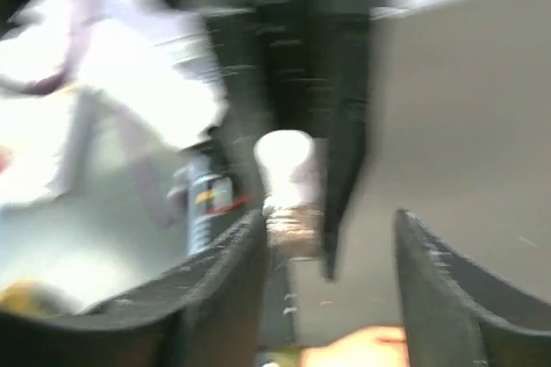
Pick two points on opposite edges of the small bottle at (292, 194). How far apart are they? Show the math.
True size ≈ 2.3 cm
Endpoints: (265, 199), (320, 190)
Apparent size = √((320 − 265)² + (199 − 190)²) = 56 px
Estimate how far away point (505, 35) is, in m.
0.67
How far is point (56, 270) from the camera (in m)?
0.63
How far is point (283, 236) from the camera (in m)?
0.19
